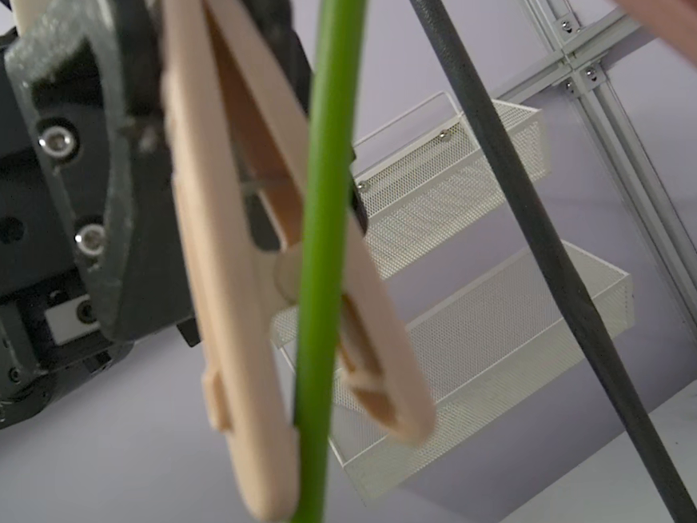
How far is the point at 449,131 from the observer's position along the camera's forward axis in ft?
2.150

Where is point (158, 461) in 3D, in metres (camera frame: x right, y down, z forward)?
(-0.225, 0.219, 0.606)

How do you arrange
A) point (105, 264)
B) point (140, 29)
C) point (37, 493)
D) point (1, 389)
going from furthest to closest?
point (37, 493) > point (1, 389) > point (105, 264) > point (140, 29)

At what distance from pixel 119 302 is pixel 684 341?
794 millimetres

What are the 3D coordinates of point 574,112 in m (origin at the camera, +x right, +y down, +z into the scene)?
(0.278, -0.174, 0.714)

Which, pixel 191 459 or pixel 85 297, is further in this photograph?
pixel 191 459

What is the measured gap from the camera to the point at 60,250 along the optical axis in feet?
0.428

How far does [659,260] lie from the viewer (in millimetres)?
729

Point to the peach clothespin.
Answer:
(225, 205)

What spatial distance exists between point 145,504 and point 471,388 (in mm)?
394

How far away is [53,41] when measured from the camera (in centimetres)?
8.6

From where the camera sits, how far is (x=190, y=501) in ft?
2.008

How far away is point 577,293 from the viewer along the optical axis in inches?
14.19

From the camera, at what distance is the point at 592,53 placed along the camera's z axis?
2.190 feet

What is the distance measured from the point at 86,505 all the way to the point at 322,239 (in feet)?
2.186

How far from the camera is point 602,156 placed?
2.359ft

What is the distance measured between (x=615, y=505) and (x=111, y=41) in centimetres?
62.9

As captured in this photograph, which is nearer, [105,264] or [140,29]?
[140,29]
